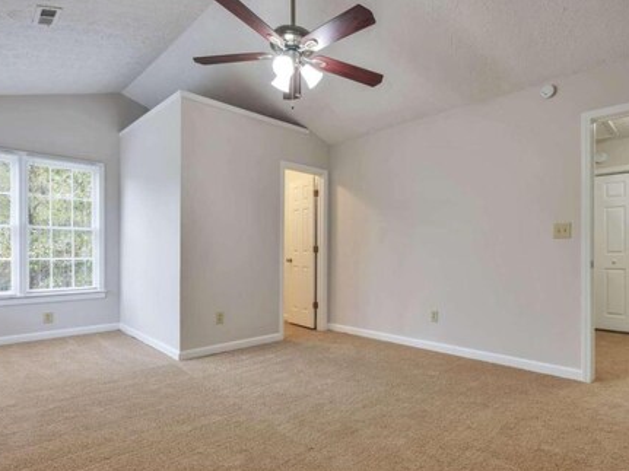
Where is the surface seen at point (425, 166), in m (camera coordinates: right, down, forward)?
(1.19, -0.72, 4.32)

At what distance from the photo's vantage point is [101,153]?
5.47 metres

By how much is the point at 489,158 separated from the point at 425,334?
1.89 m

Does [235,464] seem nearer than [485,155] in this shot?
Yes

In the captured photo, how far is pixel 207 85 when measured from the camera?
197 inches

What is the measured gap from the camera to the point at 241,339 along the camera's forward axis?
14.6 feet

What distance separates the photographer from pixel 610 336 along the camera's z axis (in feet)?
15.4

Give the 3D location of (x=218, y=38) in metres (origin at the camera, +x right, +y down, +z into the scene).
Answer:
(-0.88, -1.84, 4.07)

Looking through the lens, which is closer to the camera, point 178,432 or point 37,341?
point 178,432

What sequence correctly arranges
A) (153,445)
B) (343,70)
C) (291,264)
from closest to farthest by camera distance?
(153,445) < (343,70) < (291,264)

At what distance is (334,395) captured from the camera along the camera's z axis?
115 inches

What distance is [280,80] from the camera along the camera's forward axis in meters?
2.86

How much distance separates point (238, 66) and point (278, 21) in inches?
38.1

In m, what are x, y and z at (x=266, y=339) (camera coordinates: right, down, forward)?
(-0.51, 1.15, 4.63)

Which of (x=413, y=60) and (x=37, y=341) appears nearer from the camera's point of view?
(x=413, y=60)

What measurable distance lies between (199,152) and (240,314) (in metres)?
1.71

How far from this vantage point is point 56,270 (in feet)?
17.0

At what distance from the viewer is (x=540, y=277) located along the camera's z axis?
3.37 m

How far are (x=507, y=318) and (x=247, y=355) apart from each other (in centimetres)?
250

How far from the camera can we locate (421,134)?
437 centimetres

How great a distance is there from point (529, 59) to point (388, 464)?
3.13 metres

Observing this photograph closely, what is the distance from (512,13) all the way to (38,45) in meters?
3.75

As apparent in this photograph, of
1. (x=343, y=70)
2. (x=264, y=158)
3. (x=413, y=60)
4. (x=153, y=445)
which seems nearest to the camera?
(x=153, y=445)
